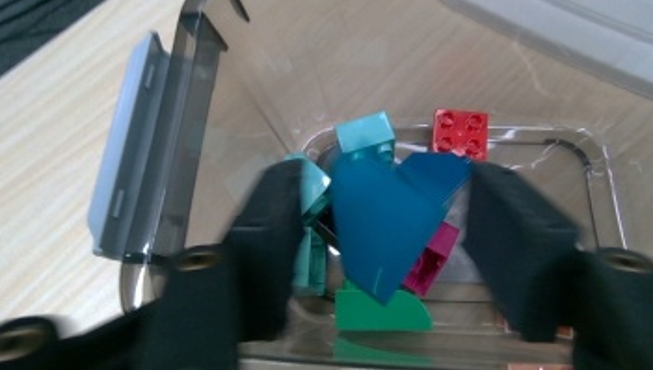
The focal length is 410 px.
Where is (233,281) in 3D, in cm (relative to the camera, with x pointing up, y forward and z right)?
(-1.6, 6.8, -1.5)

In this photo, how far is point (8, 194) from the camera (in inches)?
11.84

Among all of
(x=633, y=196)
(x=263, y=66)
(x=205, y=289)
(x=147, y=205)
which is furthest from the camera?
(x=633, y=196)

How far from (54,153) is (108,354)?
0.295 m

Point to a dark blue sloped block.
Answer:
(380, 218)

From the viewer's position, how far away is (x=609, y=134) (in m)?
0.247

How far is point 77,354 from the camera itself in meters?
0.064

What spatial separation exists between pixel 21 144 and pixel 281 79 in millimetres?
224

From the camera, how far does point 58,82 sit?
1.080 ft

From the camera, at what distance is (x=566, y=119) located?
9.99 inches

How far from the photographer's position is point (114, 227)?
0.143 m

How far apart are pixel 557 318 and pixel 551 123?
0.710ft

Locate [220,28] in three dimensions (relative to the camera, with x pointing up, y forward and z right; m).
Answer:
(0.066, 0.171, -0.044)

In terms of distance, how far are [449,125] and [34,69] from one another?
33.1 centimetres

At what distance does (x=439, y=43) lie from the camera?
0.284m

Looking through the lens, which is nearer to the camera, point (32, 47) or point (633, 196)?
point (633, 196)

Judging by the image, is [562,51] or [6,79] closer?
[562,51]

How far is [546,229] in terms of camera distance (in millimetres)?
71
